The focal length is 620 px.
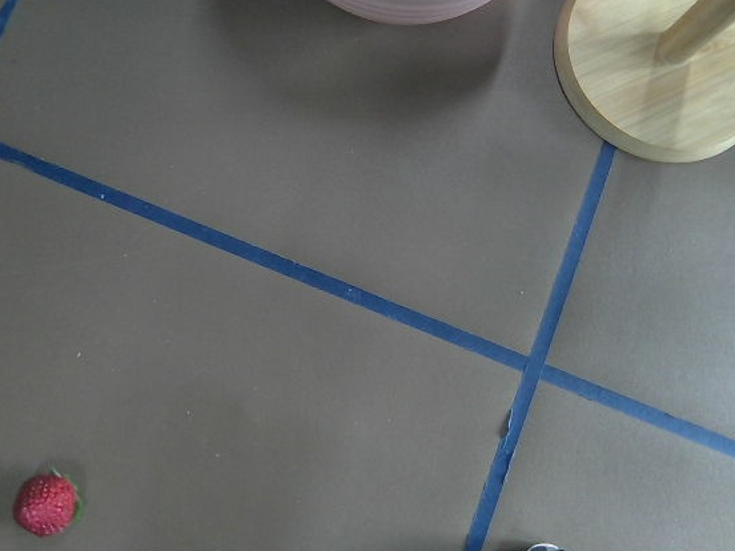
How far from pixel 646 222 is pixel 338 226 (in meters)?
0.200

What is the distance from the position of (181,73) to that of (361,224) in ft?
0.501

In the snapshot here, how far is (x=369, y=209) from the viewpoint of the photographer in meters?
0.389

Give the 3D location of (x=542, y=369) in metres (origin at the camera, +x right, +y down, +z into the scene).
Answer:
(0.107, 0.058, 0.382)

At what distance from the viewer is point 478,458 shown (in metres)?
0.371

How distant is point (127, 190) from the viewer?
0.378m

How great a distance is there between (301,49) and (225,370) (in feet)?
0.698

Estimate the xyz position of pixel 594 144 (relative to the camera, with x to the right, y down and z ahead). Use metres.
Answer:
(0.150, -0.087, 0.408)

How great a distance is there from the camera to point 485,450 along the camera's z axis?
0.372 m

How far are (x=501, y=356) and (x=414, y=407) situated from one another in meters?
0.062

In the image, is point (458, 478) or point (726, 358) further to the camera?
point (726, 358)

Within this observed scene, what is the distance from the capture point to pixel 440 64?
40.9cm

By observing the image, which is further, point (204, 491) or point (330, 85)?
point (330, 85)

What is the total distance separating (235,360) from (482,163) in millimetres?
200

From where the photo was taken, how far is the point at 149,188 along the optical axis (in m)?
0.380

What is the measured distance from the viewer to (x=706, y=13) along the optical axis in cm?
36.2

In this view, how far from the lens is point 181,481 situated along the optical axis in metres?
0.355

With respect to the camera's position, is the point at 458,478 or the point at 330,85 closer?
the point at 458,478

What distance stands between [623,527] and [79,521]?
0.315 m

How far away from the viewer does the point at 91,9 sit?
0.395m

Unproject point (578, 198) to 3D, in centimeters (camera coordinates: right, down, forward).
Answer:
(13.7, -5.0, 40.2)
